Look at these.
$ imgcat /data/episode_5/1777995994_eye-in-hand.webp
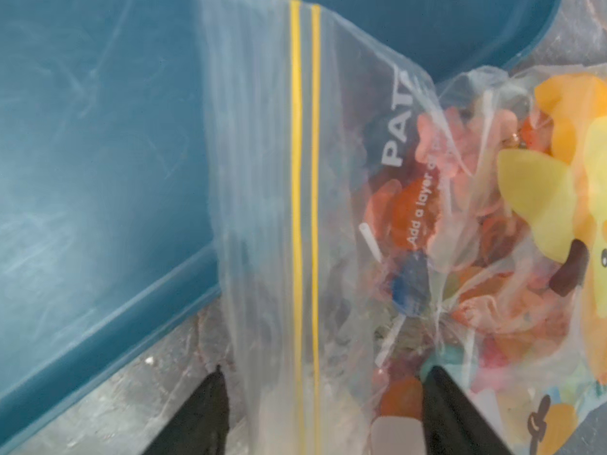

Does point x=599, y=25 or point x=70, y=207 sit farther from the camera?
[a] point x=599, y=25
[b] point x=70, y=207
[a] point x=599, y=25

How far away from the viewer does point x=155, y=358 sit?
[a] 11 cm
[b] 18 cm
[a] 11 cm

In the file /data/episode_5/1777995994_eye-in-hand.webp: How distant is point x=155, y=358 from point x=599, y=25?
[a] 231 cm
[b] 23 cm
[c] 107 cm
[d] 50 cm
[b] 23 cm

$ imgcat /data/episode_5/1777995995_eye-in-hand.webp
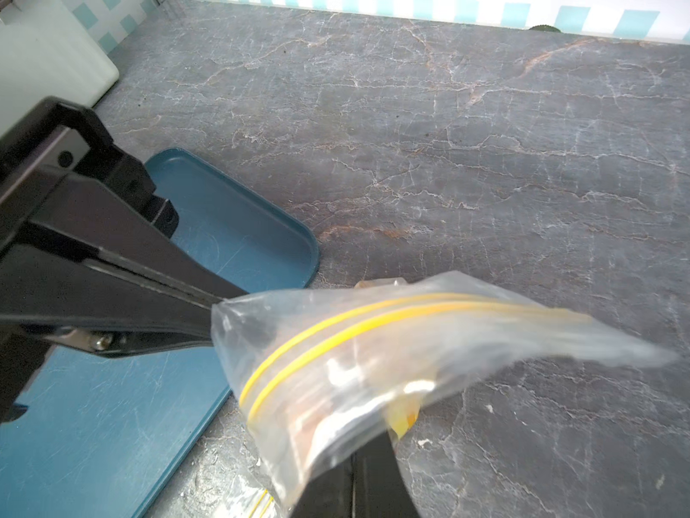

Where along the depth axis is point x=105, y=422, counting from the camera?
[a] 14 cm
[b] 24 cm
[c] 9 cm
[b] 24 cm

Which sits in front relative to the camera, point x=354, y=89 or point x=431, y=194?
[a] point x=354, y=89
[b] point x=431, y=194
[b] point x=431, y=194

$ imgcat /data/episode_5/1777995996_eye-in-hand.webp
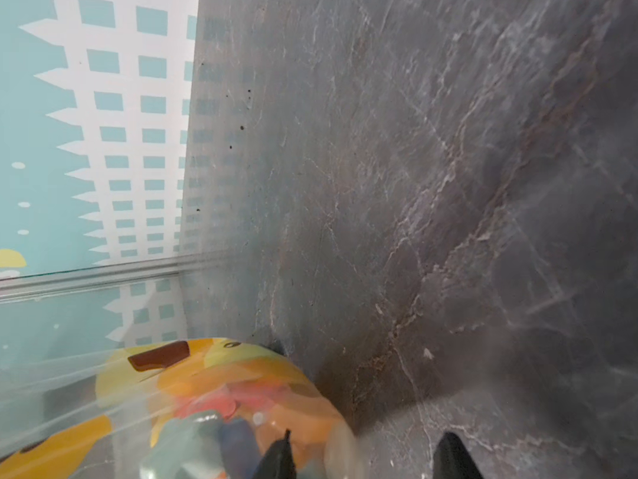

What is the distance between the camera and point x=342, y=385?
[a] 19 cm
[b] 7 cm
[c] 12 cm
[a] 19 cm

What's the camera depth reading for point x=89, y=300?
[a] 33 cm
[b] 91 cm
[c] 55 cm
[b] 91 cm

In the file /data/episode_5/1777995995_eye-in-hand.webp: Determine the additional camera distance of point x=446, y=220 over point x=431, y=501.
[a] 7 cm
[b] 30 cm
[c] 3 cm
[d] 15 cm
[a] 7 cm

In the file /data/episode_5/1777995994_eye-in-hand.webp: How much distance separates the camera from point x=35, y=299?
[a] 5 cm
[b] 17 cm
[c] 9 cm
[c] 9 cm

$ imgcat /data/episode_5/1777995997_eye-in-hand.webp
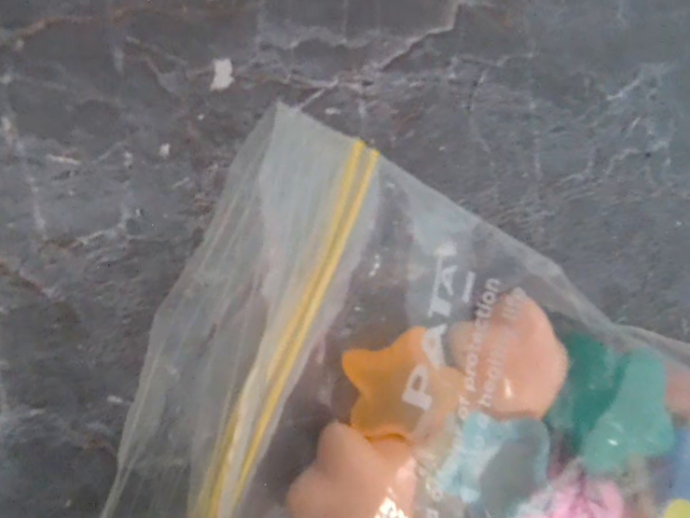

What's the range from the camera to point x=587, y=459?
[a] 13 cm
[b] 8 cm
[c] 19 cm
[a] 13 cm

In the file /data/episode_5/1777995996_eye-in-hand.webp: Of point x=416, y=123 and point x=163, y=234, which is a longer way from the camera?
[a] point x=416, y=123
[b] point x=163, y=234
[b] point x=163, y=234

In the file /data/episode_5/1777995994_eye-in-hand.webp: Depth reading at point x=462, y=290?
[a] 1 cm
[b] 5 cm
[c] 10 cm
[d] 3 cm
[c] 10 cm

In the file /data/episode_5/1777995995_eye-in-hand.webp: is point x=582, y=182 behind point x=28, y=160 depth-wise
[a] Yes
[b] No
[a] Yes

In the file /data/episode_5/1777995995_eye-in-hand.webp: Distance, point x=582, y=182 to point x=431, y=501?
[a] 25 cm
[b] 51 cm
[a] 25 cm

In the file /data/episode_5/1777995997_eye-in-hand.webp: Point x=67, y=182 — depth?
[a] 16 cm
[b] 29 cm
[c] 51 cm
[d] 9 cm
[d] 9 cm

